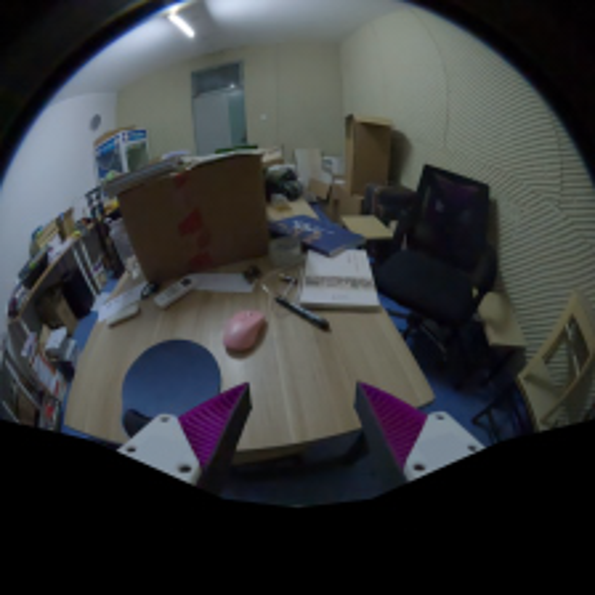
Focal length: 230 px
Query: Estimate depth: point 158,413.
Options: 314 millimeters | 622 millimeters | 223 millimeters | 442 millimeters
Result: 314 millimeters
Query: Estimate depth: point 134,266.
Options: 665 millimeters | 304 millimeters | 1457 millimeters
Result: 665 millimeters
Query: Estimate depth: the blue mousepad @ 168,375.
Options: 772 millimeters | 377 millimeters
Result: 377 millimeters
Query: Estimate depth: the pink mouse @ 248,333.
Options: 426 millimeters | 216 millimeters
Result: 426 millimeters
